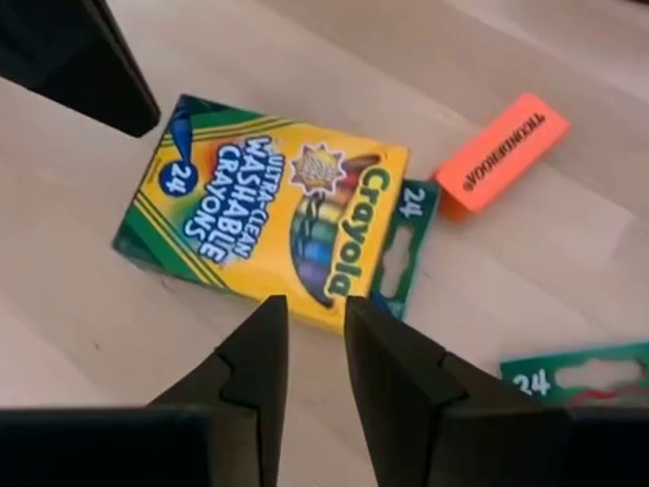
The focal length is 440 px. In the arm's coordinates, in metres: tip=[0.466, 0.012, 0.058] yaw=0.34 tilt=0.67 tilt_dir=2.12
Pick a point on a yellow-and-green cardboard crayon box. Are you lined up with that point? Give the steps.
Yellow-and-green cardboard crayon box: pixel (257, 218)
Spot straight below the gripper: (331, 330)
Offset right in the image ≈ -0.027 m
Offset up in the image ≈ 0.041 m
Image right, in the arm's axes = (cos(yaw), sin(yaw)) = (cos(0.34), sin(0.34)) = (0.943, 0.333)
Image up, in the arm's axes = (-sin(yaw), cos(yaw)) = (-0.333, 0.943)
Move = offset right × image right + offset up × image up = -0.027 × (0.943, 0.333) + 0.041 × (-0.333, 0.943) = (-0.039, 0.030) m
Target = tip + move = (0.466, 0.012) + (-0.039, 0.030) = (0.427, 0.042) m
Distance to move = √((-0.039)² + 0.030²) = 0.049 m
Lined up (within 0.02 m)? 0.049 ≥ 0.02, so no
